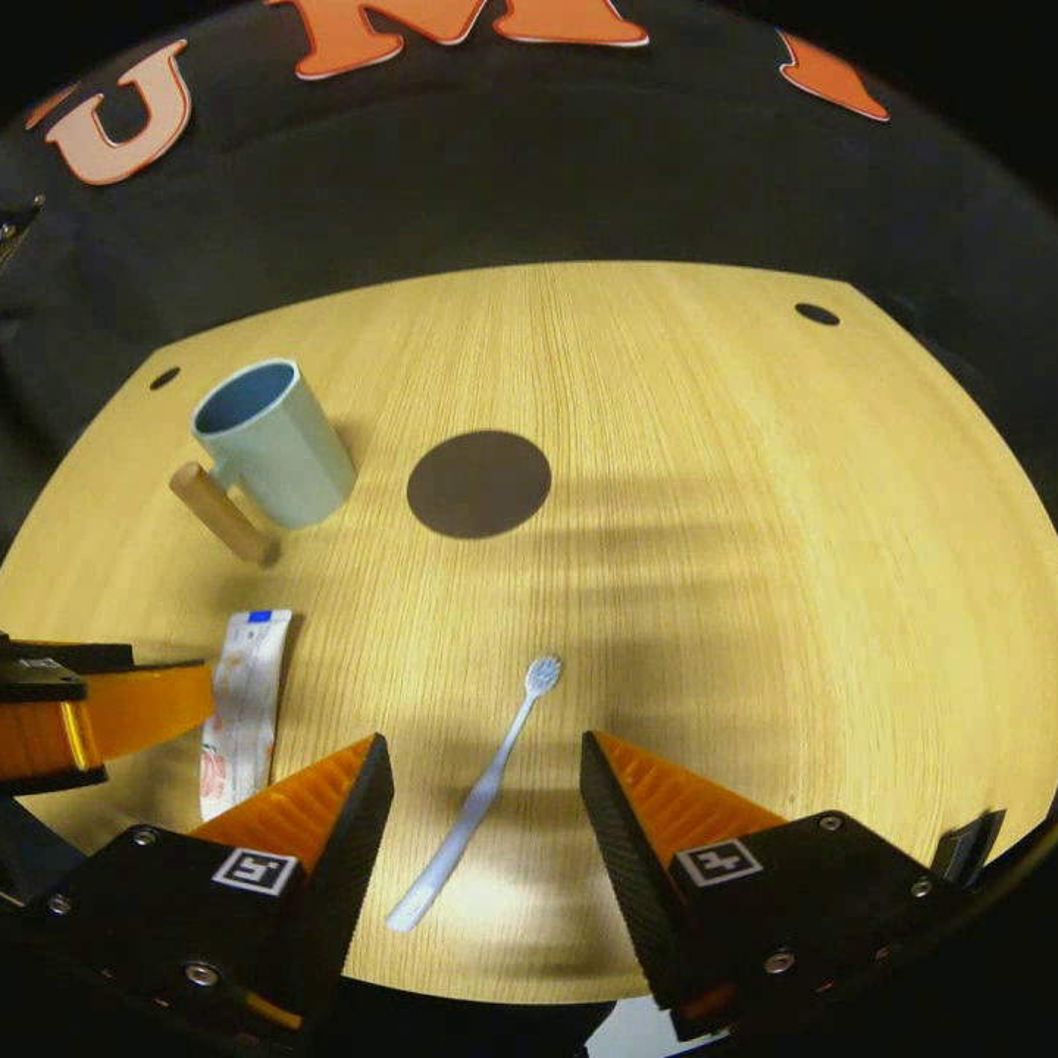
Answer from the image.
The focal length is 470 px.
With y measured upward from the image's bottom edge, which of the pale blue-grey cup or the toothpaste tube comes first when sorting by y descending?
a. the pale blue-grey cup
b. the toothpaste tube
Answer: a
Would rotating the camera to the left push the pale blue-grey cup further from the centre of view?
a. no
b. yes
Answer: a
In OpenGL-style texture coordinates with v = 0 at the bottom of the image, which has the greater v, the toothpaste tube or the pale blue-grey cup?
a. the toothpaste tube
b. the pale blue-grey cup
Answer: b
